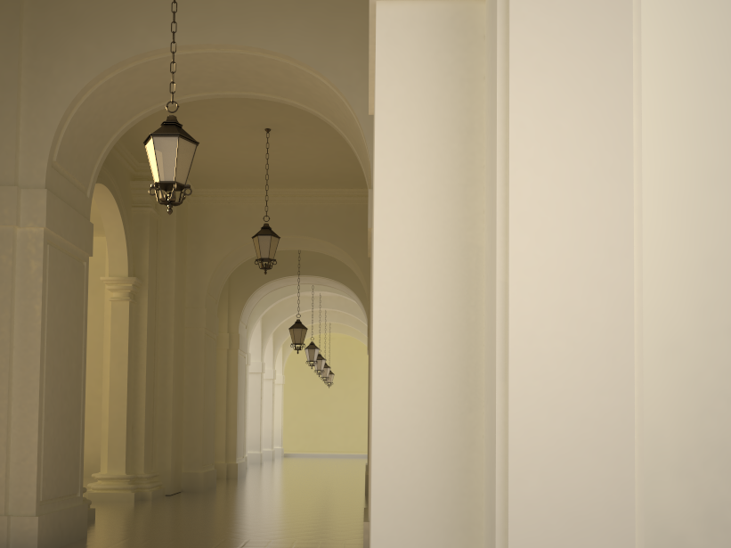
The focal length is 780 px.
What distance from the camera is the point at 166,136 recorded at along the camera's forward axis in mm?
6990

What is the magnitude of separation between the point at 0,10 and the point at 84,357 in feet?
13.1

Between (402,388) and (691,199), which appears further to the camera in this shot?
(691,199)

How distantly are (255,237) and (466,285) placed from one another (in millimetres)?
9963

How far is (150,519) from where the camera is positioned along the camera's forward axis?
37.1 feet

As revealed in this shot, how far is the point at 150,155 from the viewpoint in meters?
7.13

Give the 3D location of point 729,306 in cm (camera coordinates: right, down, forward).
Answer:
(243, 22, 532)

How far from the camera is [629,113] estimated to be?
3678 mm

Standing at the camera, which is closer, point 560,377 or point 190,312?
point 560,377

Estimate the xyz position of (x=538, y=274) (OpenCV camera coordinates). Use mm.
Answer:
(767, 5, 3537)

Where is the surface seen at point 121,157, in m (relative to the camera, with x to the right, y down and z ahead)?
(-4.56, -2.15, 14.92)

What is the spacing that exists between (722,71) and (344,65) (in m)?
4.37

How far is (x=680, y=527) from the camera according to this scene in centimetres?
503

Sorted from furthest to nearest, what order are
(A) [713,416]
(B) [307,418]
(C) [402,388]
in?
(B) [307,418] > (A) [713,416] > (C) [402,388]

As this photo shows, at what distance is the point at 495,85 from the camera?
12.4 ft

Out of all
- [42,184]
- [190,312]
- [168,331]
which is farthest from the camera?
[190,312]

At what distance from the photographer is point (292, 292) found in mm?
27016

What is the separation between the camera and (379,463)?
3.76m

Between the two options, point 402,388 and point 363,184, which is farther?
point 363,184

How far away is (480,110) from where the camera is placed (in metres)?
4.11

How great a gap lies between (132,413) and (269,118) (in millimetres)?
6159

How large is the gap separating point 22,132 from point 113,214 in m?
5.86

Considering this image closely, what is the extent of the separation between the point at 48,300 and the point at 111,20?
10.5 feet
